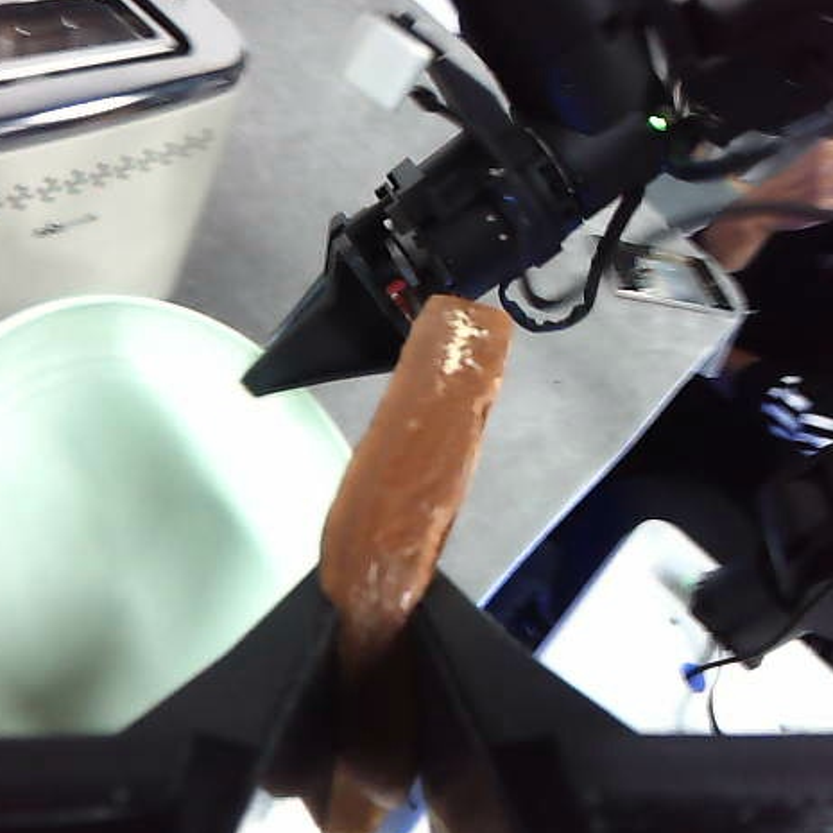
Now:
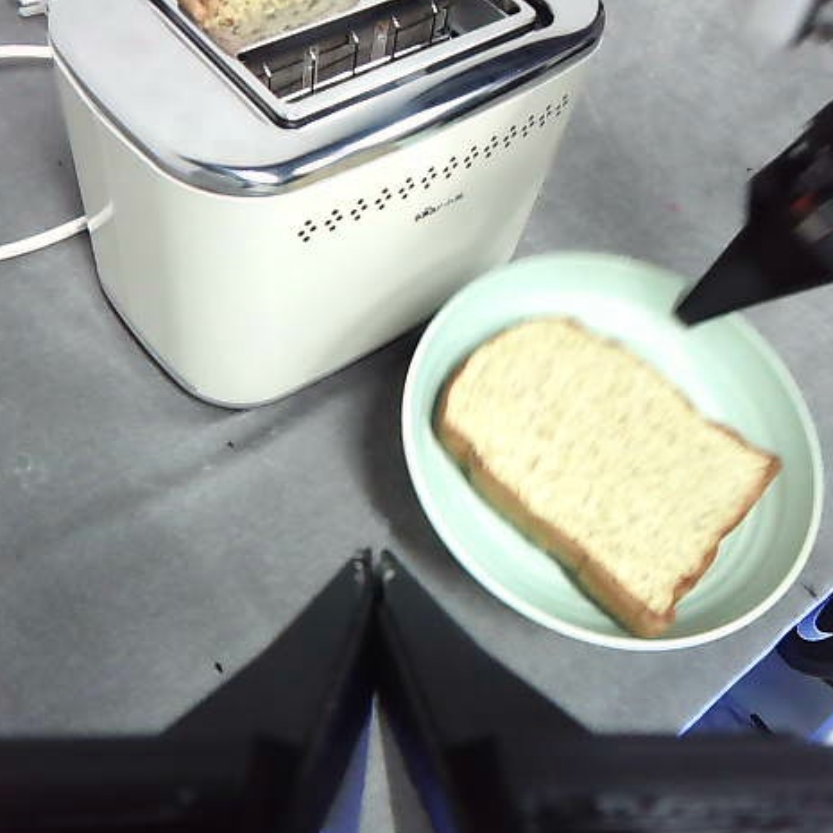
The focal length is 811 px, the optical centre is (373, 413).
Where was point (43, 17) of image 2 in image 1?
out of view
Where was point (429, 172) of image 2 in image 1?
[45, 183]
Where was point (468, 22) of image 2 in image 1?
[104, 41]
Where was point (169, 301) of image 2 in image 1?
out of view
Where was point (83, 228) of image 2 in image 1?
out of view
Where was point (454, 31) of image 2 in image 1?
[89, 49]
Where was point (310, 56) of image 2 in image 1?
out of view
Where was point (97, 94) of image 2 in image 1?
out of view
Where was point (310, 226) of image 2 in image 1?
out of view
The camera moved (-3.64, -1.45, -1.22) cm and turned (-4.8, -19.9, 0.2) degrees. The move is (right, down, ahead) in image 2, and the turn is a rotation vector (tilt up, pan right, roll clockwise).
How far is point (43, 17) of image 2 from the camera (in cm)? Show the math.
In image 1: out of view, so can't triangulate
Estimated depth ≈ 61.5 cm
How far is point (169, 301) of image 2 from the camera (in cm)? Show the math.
In image 1: out of view, so can't triangulate
Estimated depth ≈ 38.2 cm
